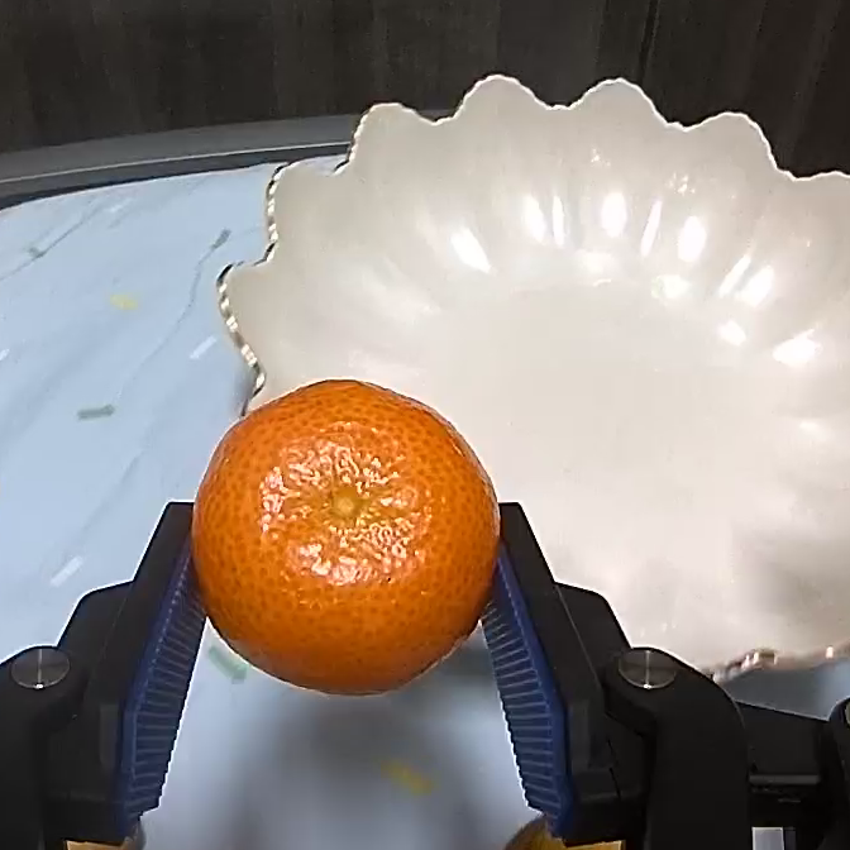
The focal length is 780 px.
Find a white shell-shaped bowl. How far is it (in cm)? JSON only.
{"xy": [677, 347], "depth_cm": 31.4}
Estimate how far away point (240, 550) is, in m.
0.091
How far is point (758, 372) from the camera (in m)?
0.300
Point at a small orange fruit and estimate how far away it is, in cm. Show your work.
Position in the image: (347, 517)
Edge pixels: (201, 483), (487, 592)
Span in pixels = sqrt((487 - 201)**2 + (592 - 483)**2) = 306 px
Actual span ~ 3.9 cm
Depth = focal length * actual span / span in pixels = 780 * 3.9 / 306 = 9.9 cm
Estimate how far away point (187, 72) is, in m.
0.508
